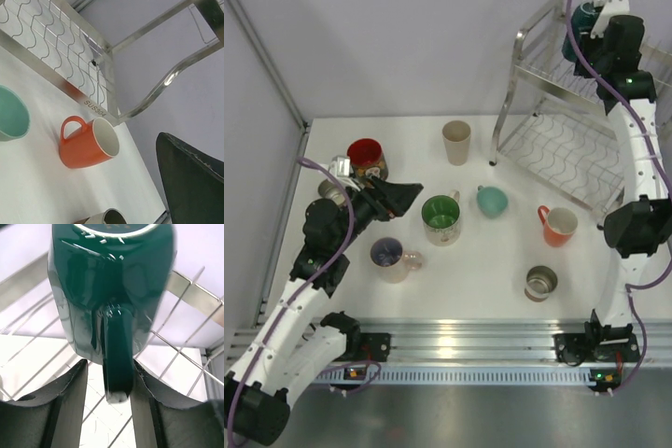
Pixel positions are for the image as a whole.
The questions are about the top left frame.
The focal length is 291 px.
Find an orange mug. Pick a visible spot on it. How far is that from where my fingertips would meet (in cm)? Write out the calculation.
Where the fingertips would meet: pixel (72, 141), depth ≈ 14.9 cm
Orange mug: pixel (88, 141), depth ≈ 52.8 cm
Ahead = object depth - fingertip depth = 52.8 - 14.9 = 37.9 cm
Right of the fingertips ≈ 3.1 cm
Down from the fingertips ≈ 5.1 cm
Distance = √(ahead² + right² + down²) = √(37.9² + 3.1² + 5.1²) = 38.4 cm
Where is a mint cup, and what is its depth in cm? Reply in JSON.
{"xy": [1, 110], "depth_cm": 49.1}
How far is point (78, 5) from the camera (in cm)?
99.9
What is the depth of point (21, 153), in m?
0.52
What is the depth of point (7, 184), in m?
0.46
